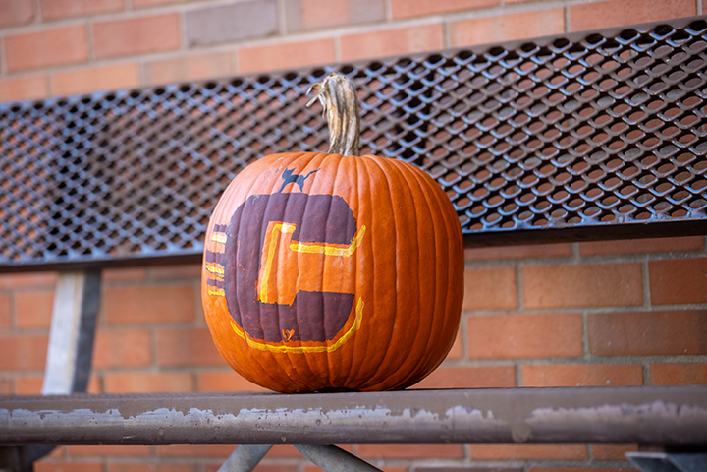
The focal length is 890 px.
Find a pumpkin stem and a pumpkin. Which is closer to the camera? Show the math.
Pumpkin stem: at (339, 113), depth ≈ 108.0 cm
Pumpkin: at (332, 265), depth ≈ 96.6 cm
Comparison: 96.6 < 108.0
Answer: pumpkin
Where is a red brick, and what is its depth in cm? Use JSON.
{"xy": [582, 285], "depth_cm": 128.8}
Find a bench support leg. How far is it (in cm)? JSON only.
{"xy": [72, 333], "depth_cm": 134.5}
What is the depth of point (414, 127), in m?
1.25
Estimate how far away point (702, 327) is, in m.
1.23
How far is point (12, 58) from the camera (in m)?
1.56
